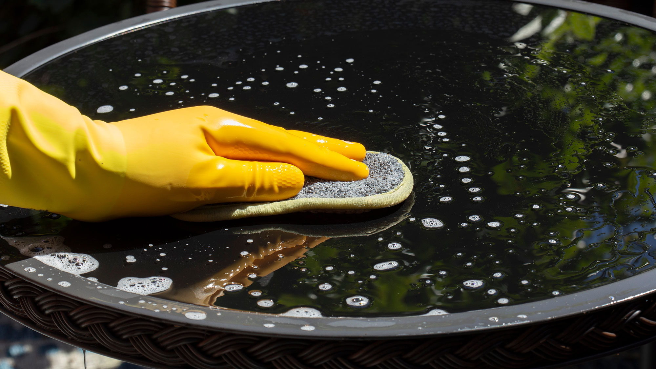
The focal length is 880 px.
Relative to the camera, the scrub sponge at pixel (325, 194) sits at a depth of 24.7 in.
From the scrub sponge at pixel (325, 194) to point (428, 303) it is 5.3 in.
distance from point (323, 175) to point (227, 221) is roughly 3.2 in
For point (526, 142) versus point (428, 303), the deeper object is point (526, 142).
